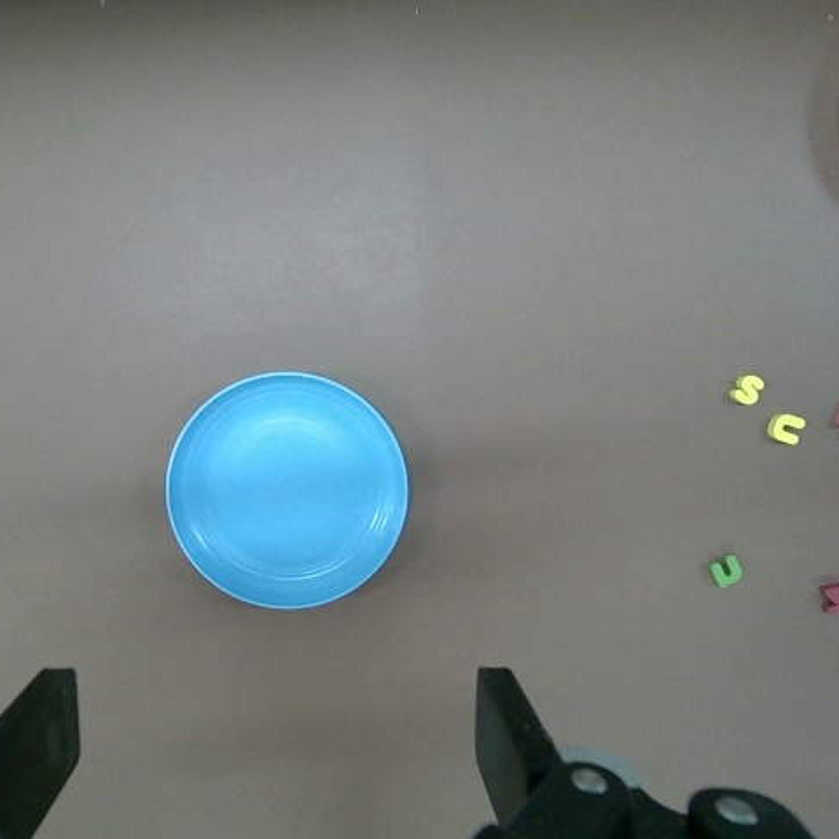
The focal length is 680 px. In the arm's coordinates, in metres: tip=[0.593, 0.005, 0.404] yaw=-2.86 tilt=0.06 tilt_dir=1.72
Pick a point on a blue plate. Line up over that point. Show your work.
Blue plate: pixel (287, 490)
Going straight down, the gripper lands at: (313, 428)
Offset right in the image ≈ -0.024 m
Offset up in the image ≈ -0.053 m
Image right, in the arm's axes = (cos(yaw), sin(yaw)) = (cos(-2.86), sin(-2.86)) = (-0.961, -0.278)
Image up, in the arm's axes = (-sin(yaw), cos(yaw)) = (0.278, -0.961)
Move = offset right × image right + offset up × image up = -0.024 × (-0.961, -0.278) + (-0.053) × (0.278, -0.961) = (0.008, 0.058) m
Goal = tip + move = (0.593, 0.005) + (0.008, 0.058) = (0.601, 0.063) m
Distance to move = √(0.008² + 0.058²) = 0.059 m
Lined up to begin with (within 0.02 m)? 0.059 ≥ 0.02, so no
